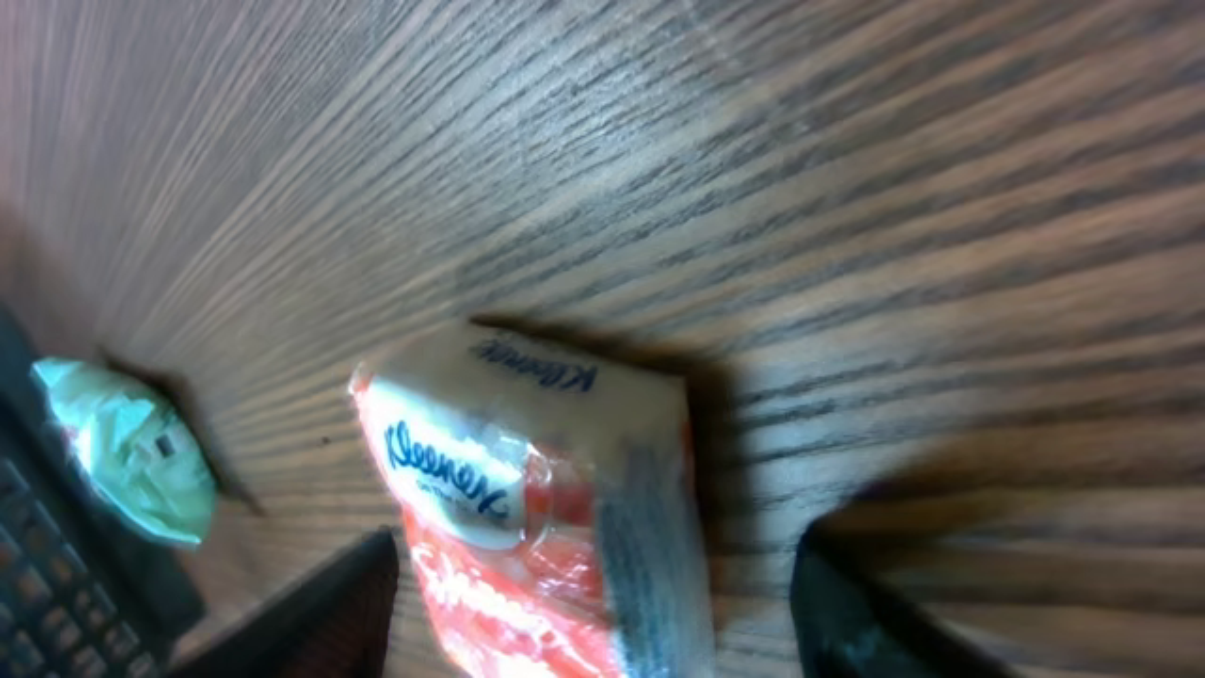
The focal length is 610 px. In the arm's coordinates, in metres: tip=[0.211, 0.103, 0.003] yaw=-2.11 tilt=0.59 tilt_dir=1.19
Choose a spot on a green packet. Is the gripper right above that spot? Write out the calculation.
Green packet: pixel (136, 449)
Going straight down, the gripper lands at: (595, 561)
Offset right in the picture ≈ -0.235 m
Offset up in the picture ≈ -0.090 m (measured parallel to the ground, though from here the point appears above the landing spot)
Picture right, in the arm's axes = (cos(yaw), sin(yaw)) = (cos(-2.11), sin(-2.11)) = (-0.513, -0.858)
Picture up, in the arm's axes = (-sin(yaw), cos(yaw)) = (0.858, -0.513)
Move = offset right × picture right + offset up × picture up = -0.235 × (-0.513, -0.858) + (-0.090) × (0.858, -0.513) = (0.043, 0.248) m
Goal = tip + move = (0.211, 0.103) + (0.043, 0.248) = (0.254, 0.351) m
Distance to move = √(0.043² + 0.248²) = 0.252 m
Lined up (within 0.02 m)? 0.252 ≥ 0.02, so no
